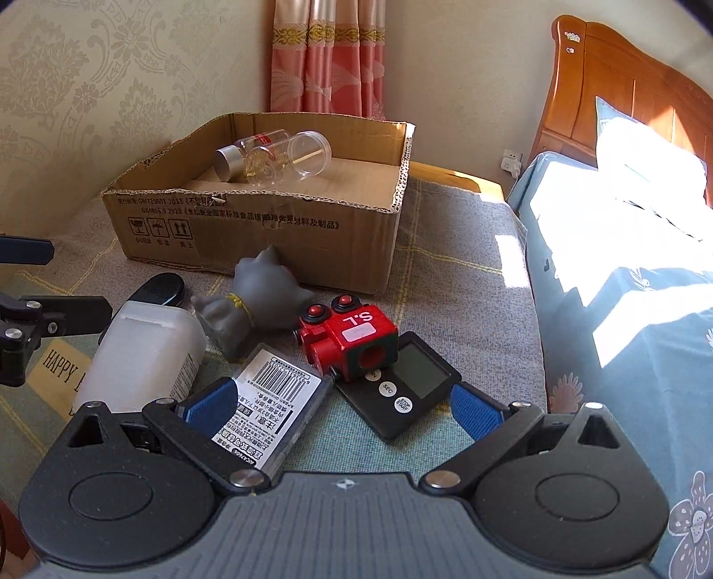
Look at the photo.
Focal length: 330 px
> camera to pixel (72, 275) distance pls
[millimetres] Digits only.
262
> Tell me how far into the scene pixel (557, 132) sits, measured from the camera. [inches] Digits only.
37
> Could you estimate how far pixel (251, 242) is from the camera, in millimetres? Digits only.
236
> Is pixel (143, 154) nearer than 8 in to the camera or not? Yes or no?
no
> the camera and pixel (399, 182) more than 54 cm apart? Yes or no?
no
